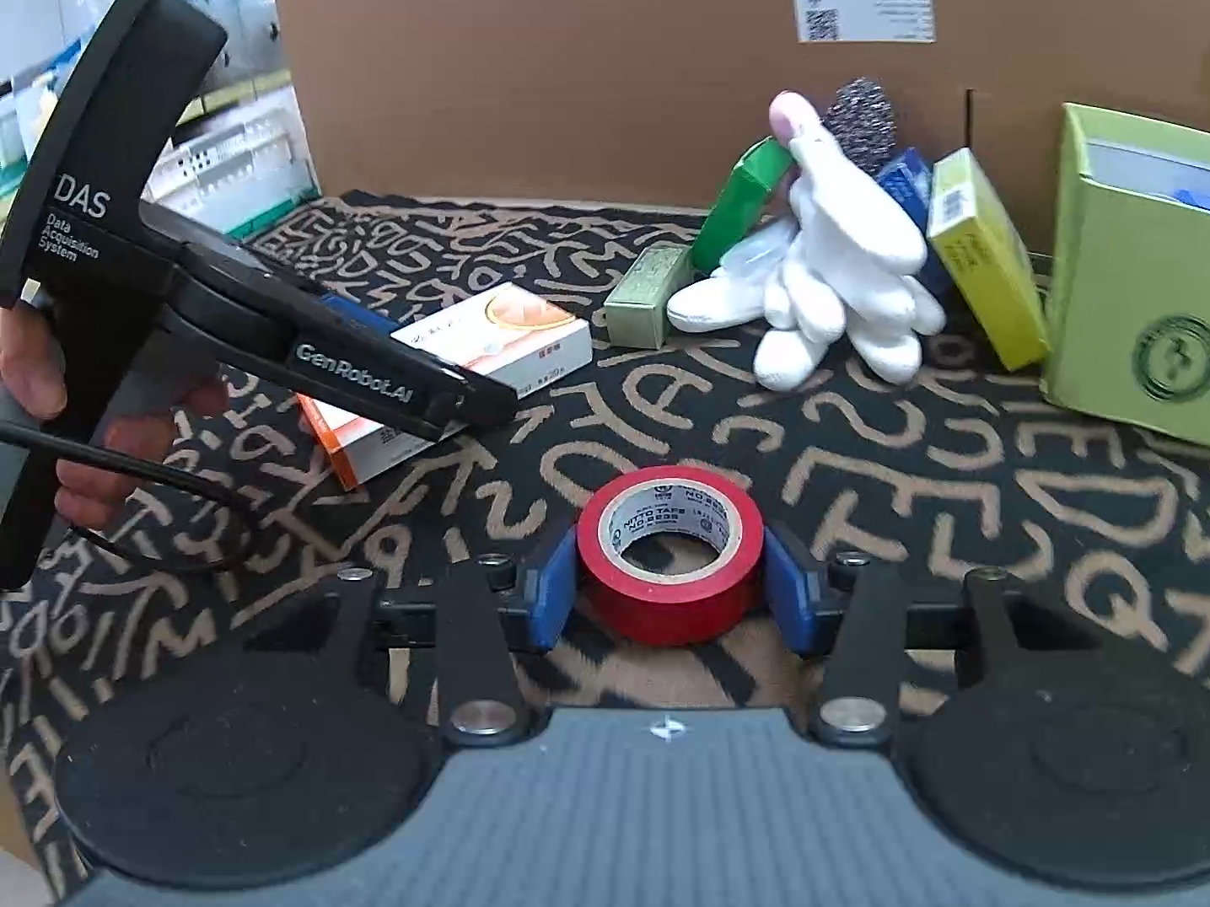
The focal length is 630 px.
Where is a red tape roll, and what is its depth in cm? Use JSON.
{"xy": [653, 608], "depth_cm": 12.2}
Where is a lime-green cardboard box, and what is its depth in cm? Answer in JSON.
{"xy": [1196, 311], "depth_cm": 15.0}
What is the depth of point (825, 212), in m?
0.236
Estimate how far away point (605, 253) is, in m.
0.358
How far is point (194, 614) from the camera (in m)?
0.158
